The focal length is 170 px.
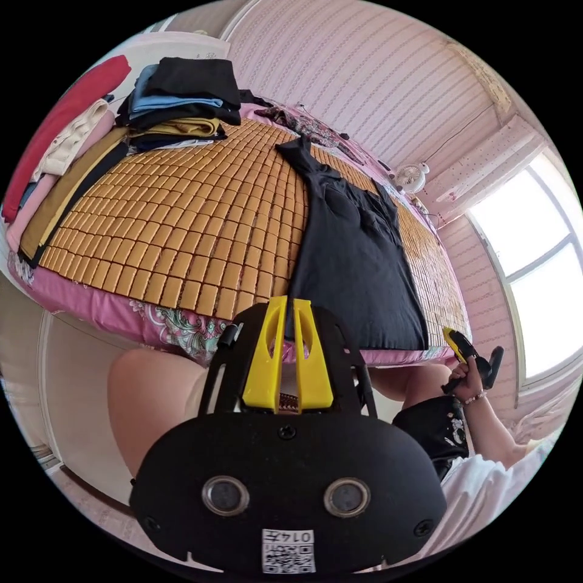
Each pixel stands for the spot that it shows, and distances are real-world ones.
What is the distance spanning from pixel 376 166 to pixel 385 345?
59.13 inches

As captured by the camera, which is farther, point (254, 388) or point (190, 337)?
point (190, 337)

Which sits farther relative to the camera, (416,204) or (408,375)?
(416,204)

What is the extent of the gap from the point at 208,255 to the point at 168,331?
5.09 inches

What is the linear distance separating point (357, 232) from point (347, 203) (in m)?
0.101

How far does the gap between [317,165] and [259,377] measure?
2.130ft

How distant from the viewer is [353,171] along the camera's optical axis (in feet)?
2.348

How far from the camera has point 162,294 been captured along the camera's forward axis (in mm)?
198

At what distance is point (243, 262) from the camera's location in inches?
10.51

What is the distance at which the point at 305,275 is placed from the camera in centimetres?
31.1

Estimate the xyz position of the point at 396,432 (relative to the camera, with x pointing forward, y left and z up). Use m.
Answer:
(0.043, -0.037, -0.048)

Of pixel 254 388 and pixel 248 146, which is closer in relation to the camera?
pixel 254 388

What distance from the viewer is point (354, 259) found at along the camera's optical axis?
39.5 cm

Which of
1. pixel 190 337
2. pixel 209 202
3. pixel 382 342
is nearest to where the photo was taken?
pixel 190 337

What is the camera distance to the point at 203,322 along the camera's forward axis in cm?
21.9

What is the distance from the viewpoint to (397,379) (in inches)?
20.46

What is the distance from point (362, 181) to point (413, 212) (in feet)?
2.029

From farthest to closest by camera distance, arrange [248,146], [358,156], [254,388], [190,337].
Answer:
[358,156], [248,146], [190,337], [254,388]

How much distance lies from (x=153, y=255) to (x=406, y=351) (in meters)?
0.608

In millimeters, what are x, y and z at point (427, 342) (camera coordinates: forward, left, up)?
(423, -412, -137)

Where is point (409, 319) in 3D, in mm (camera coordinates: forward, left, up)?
(421, -328, -61)

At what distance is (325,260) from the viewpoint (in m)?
0.350

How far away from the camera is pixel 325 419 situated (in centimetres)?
4.9
